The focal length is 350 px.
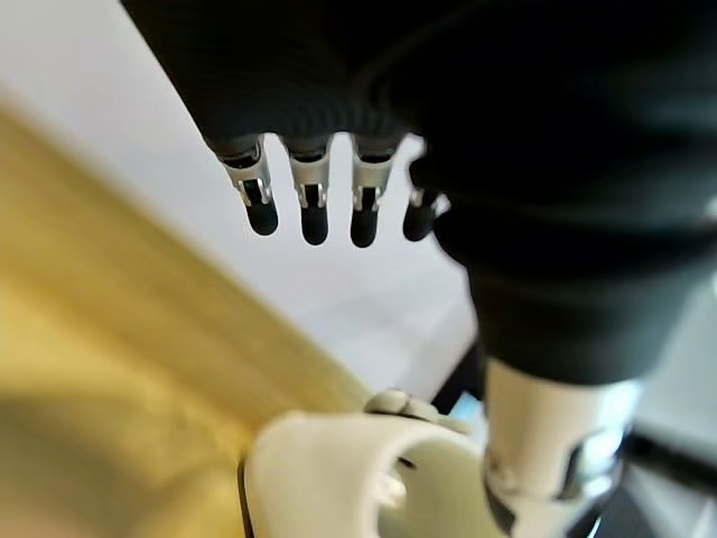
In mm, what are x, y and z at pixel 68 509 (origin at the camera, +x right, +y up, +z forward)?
(-86, -63, 98)

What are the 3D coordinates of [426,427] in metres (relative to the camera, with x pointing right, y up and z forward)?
(0.026, -0.059, 0.150)

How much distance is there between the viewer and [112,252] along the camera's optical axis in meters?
0.154

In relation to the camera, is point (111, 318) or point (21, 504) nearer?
point (21, 504)

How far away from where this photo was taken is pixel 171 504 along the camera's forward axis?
0.397ft

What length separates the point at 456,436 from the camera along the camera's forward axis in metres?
0.157

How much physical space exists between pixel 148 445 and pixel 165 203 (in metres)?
0.137

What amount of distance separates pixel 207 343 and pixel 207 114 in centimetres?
12.6

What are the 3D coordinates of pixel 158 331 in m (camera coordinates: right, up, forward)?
(-0.096, -0.018, 0.160)

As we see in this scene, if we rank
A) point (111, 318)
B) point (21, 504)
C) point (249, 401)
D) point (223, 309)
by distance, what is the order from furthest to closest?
1. point (249, 401)
2. point (223, 309)
3. point (111, 318)
4. point (21, 504)

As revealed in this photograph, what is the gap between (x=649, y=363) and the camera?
0.063 metres

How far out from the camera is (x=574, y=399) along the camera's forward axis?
0.220 feet

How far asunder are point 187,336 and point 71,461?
6.5 cm

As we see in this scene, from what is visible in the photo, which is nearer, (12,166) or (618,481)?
(12,166)

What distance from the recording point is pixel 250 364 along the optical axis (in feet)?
0.821

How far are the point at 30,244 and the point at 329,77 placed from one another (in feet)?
0.512

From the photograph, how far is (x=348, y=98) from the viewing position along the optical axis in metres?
0.062

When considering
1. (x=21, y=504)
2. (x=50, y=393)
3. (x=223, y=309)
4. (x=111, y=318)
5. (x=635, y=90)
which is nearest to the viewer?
(x=635, y=90)

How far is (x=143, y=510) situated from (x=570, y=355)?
0.135 m

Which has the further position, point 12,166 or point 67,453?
point 12,166

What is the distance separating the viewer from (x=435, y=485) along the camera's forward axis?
0.173 m

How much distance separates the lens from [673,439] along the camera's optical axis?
0.189 m

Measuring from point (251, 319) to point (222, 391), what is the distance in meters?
0.040
